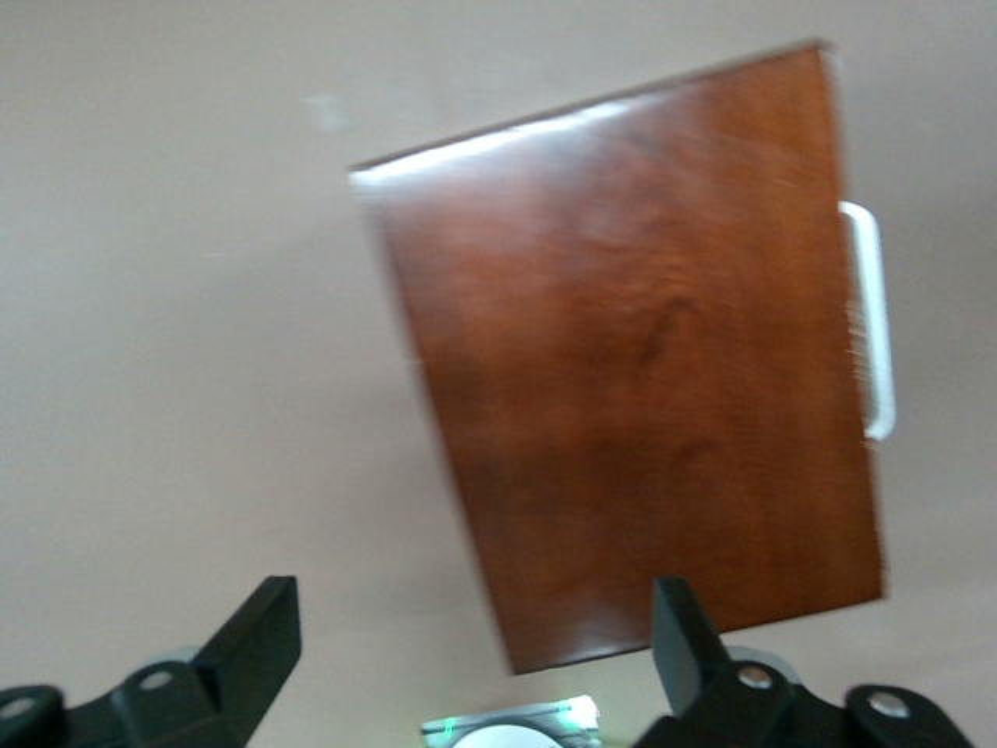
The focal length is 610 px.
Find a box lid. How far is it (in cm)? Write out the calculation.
Position in the image: (637, 359)
Edges: (585, 102), (728, 632)
Size in pixels = sqrt((728 - 585)^2 + (632 - 102)^2) = 549 px
Real size ≈ 34.3 cm
Distance from the camera = focal length * real size / size in pixels = 610 * 34.3 / 549 = 38.1 cm
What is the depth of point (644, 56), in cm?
49.6
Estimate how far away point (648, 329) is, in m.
0.347
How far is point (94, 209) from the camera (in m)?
0.533
